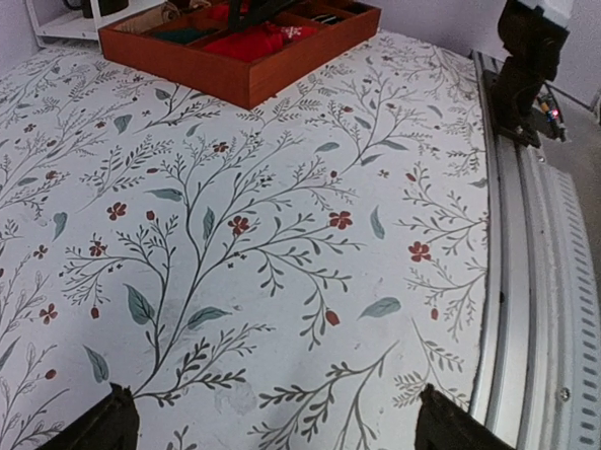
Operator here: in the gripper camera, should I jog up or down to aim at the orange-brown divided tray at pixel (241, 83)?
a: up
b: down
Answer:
a
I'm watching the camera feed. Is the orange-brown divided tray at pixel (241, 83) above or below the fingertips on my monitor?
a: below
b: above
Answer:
b
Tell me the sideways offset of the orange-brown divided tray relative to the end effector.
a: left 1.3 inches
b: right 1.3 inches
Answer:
a
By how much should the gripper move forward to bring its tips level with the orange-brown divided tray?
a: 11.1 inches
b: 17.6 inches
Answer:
a
